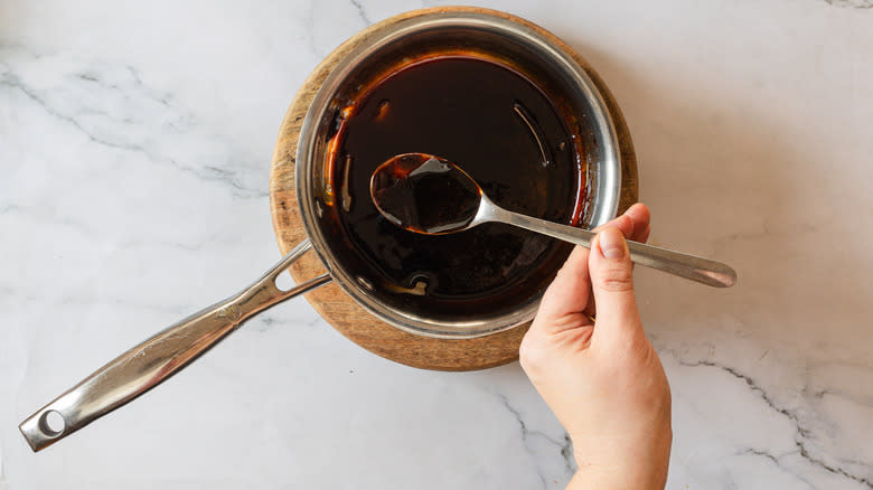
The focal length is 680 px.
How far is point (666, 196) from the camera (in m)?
0.42
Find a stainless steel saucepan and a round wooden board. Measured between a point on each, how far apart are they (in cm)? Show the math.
Stainless steel saucepan: pixel (329, 234), depth ≈ 33.5 cm
Round wooden board: pixel (347, 305), depth ≈ 37.8 cm
Difference across the image ≈ 3.9 cm
Depth difference = 37.8 - 33.5 = 4.3 cm
Distance = √(difference across the image² + depth difference²) = √(3.9² + 4.3²) = 5.8 cm
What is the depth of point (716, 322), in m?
0.43
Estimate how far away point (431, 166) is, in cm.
34.7
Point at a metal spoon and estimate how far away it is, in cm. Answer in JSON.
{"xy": [470, 207], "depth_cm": 34.6}
